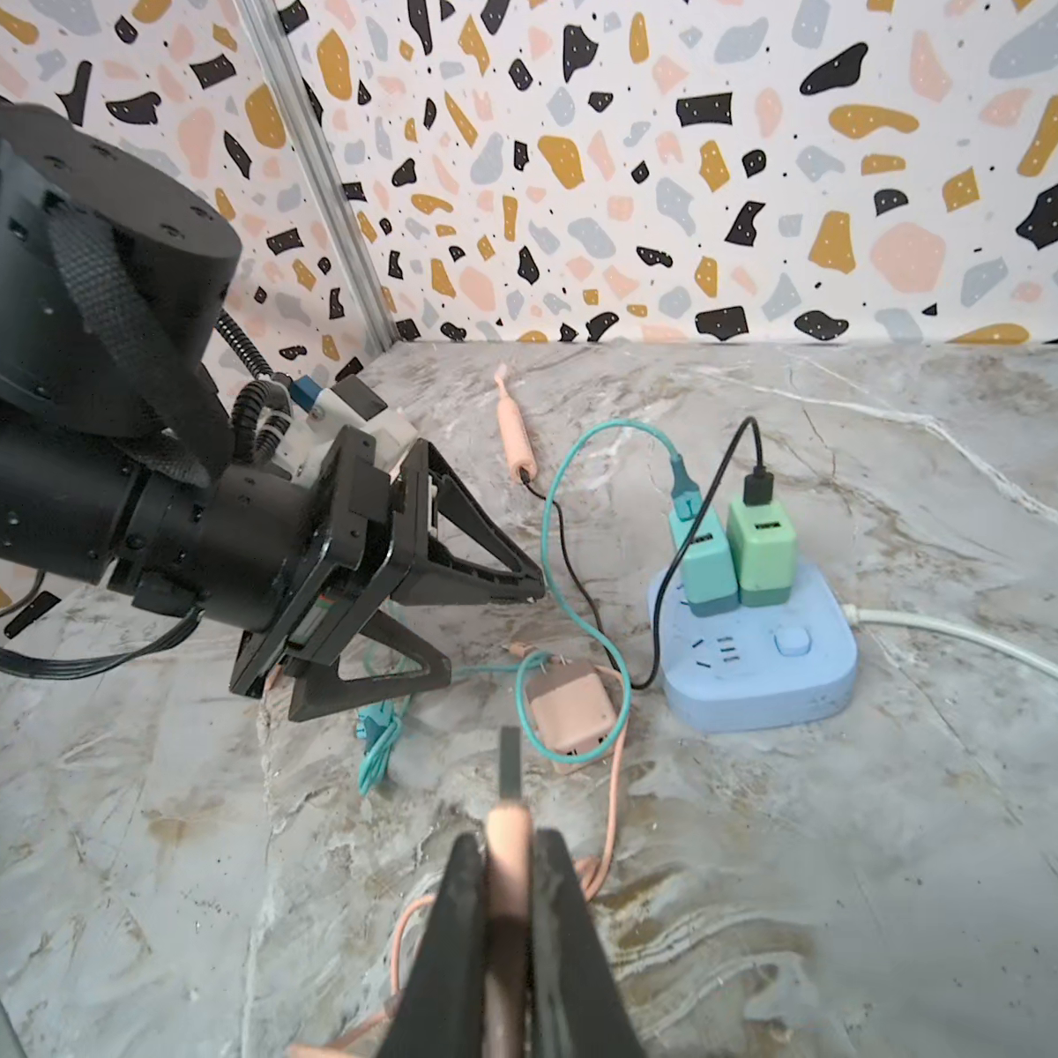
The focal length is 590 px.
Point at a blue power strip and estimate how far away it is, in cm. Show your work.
Location: (761, 666)
Edges: (660, 665), (851, 633)
Size in the image = sqrt((851 - 660)**2 + (665 - 633)**2) = 194 px
Real size ~ 9.5 cm
Depth = focal length * real size / size in the image = 590 * 9.5 / 194 = 28.9 cm
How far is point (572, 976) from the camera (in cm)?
6.6
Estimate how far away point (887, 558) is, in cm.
36.3
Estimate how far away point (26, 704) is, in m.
0.50
